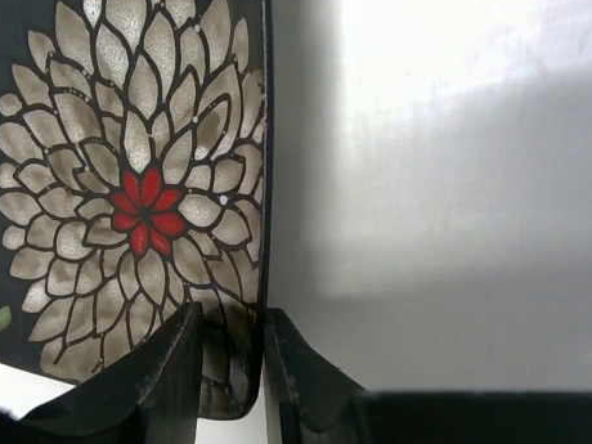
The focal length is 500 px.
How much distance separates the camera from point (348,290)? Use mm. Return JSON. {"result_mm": 145}
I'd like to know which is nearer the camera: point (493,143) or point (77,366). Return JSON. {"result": "point (493,143)"}
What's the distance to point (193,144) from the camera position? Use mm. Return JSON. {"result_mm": 138}
